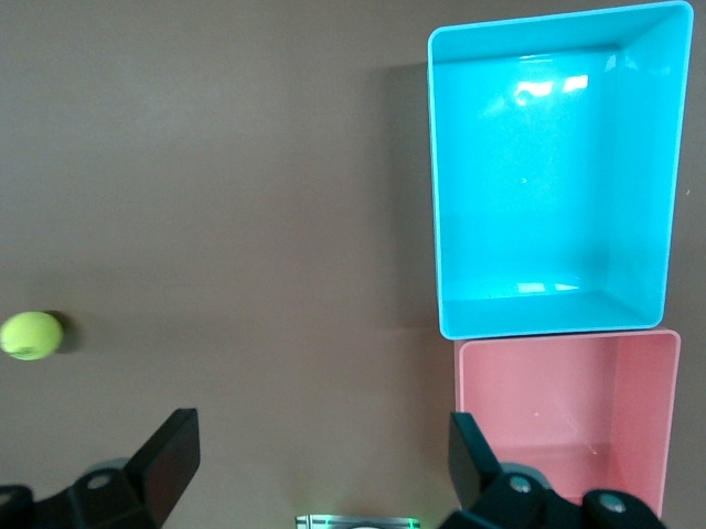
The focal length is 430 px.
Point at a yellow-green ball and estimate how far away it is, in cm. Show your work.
Position in the image: (30, 335)
Endpoints: (31, 312), (31, 359)
Span in the image = 359 - 312 = 47 px
Physical span ≈ 6.4 cm
Depth = focal length · physical span / span in the image = 430 · 6.4 / 47 = 58.6 cm
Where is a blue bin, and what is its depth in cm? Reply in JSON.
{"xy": [557, 109], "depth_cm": 50.2}
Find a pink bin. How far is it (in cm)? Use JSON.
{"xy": [575, 407], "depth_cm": 59.0}
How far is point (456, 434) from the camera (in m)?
0.14
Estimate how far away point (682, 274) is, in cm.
54.0
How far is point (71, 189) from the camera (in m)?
0.56
